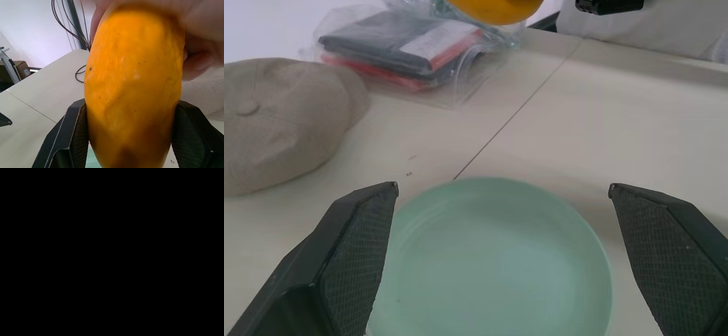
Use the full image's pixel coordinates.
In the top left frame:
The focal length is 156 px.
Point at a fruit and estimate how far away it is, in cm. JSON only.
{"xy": [133, 98], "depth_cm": 6.4}
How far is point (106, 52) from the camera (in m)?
0.07
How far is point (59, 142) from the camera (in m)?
0.06
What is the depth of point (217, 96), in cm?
31.2
